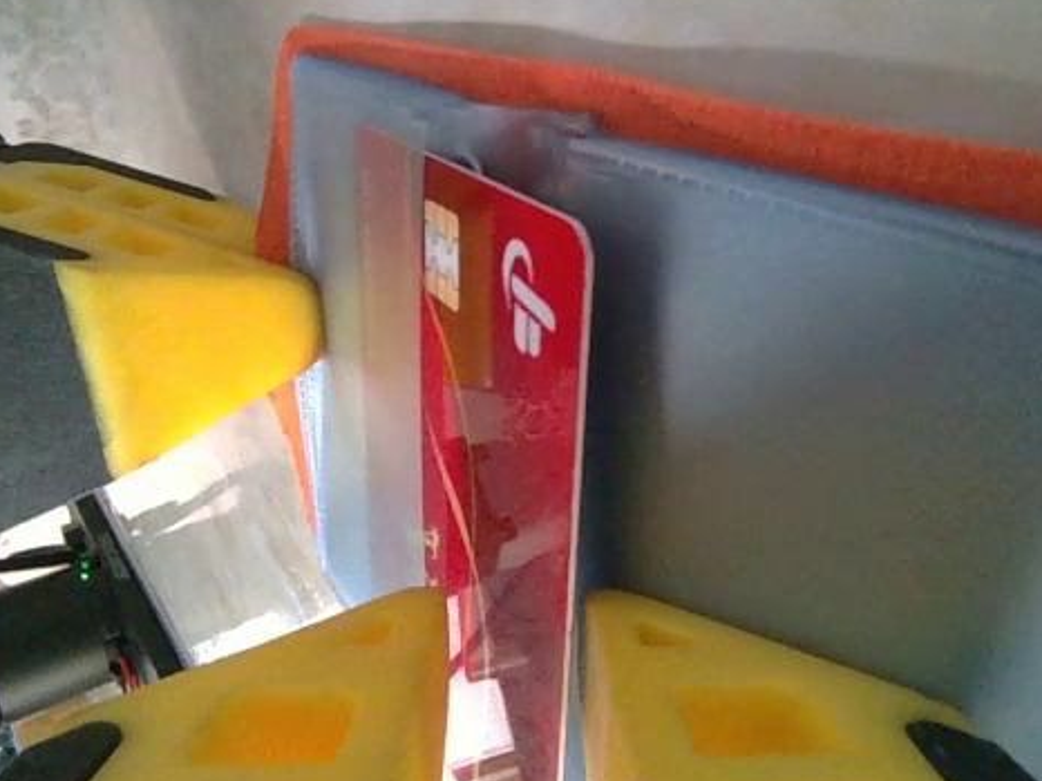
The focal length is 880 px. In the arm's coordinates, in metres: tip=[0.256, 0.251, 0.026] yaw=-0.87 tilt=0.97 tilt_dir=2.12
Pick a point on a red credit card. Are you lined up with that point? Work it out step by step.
Red credit card: at (504, 428)
Spot straight below the gripper: (527, 629)
Gap right in the picture: about -0.005 m
Gap up in the picture: about 0.022 m
Picture right, in the arm's axes = (cos(yaw), sin(yaw)) = (cos(-0.87), sin(-0.87)) = (0.645, -0.764)
Picture up, in the arm's axes = (-sin(yaw), cos(yaw)) = (0.764, 0.645)
Move = gap right * picture right + gap up * picture up = -0.005 * (0.645, -0.764) + 0.022 * (0.764, 0.645) = (0.014, 0.018) m
Target = tip + move = (0.256, 0.251) + (0.014, 0.018) = (0.270, 0.269) m
Distance to move = sqrt(0.014^2 + 0.018^2) = 0.023 m
Lined up (within 0.02 m)? 0.023 >= 0.02, so no
